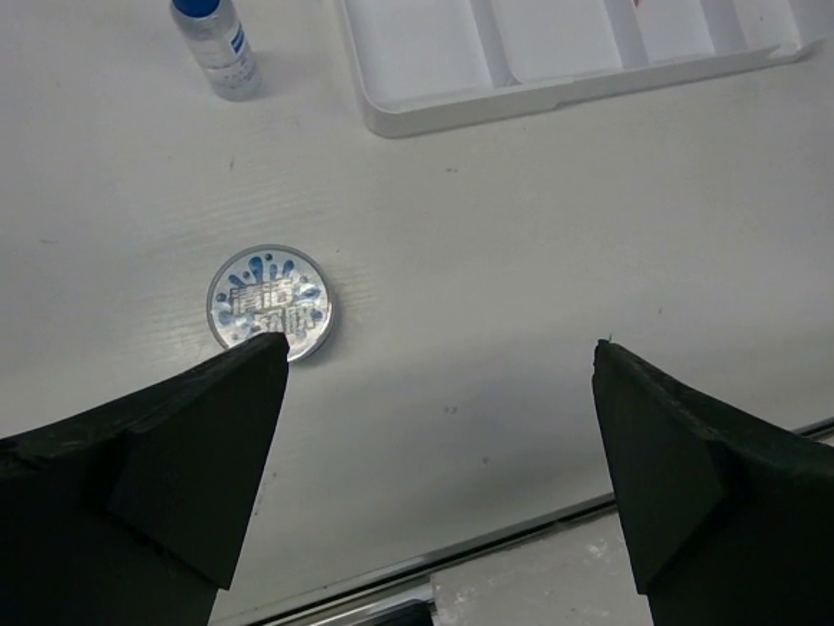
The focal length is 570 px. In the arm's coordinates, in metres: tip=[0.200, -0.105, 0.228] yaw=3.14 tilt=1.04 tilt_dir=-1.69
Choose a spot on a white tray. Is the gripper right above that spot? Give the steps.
White tray: at (470, 29)
Going straight down, the gripper lands at: (387, 361)
Error right in the image ~ 0.052 m
Error up in the image ~ 0.232 m
Image right, in the arm's axes = (cos(yaw), sin(yaw)) = (cos(3.14), sin(3.14)) = (-1.000, 0.002)
Image up, in the arm's axes = (-sin(yaw), cos(yaw)) = (-0.002, -1.000)
Move = error right * image right + error up * image up = 0.052 * (-1.000, 0.002) + 0.232 * (-0.002, -1.000) = (-0.052, -0.232) m
Target = tip + move = (0.200, -0.105) + (-0.052, -0.232) = (0.148, -0.337) m
Length of the move = sqrt((-0.052)**2 + (-0.232)**2) = 0.238 m
Lined up (within 0.02 m)? 0.238 >= 0.02, so no
